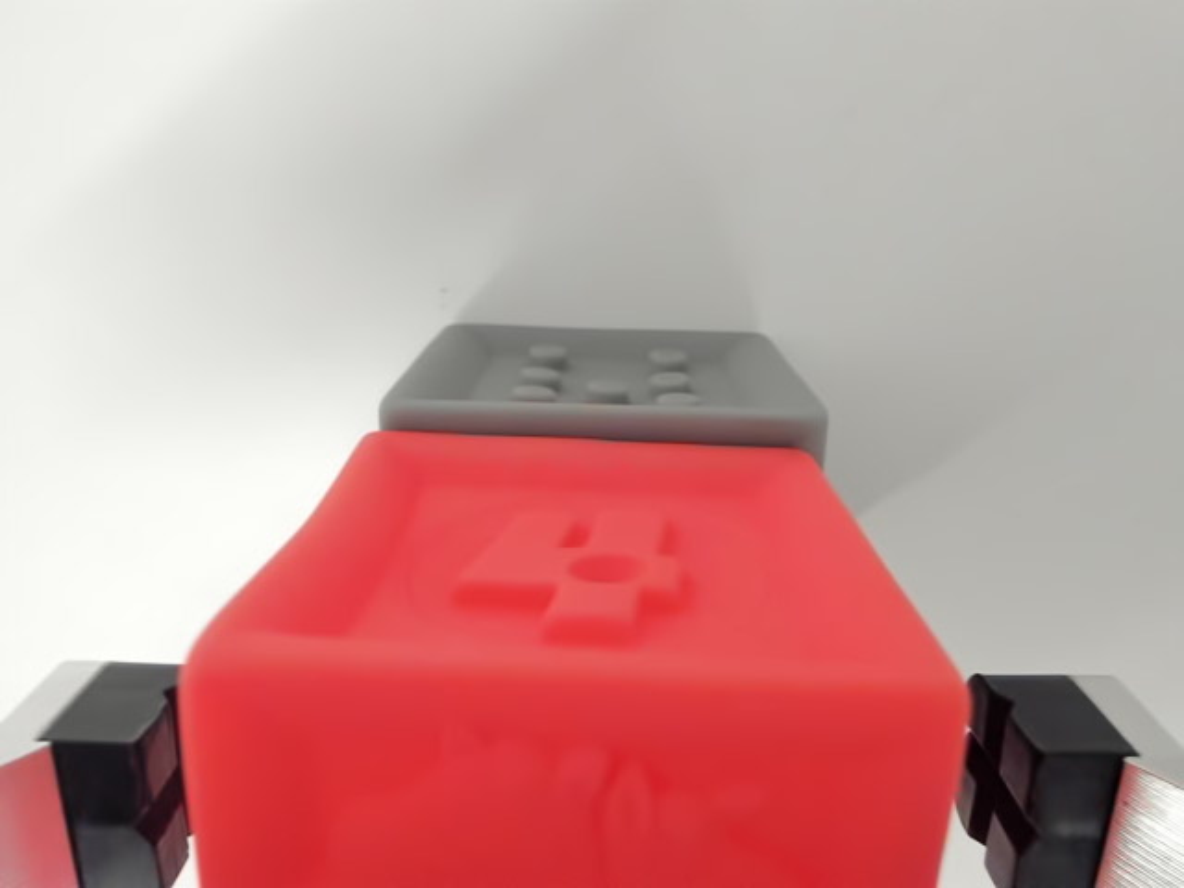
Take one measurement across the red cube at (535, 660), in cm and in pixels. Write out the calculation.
Physical span ≈ 5.5 cm
Edges: (191, 660), (946, 660)
Apparent span = 946 - 191 = 755 px
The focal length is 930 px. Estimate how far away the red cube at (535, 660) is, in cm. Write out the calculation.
Depth = focal length · physical span / apparent span = 930 · 5.5 / 755 = 6.8 cm
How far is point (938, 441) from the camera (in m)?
0.17
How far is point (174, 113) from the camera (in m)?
0.15
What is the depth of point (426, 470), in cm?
10.6
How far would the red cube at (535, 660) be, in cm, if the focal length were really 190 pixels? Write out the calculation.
Depth = focal length · physical span / apparent span = 190 · 5.5 / 755 = 1.4 cm
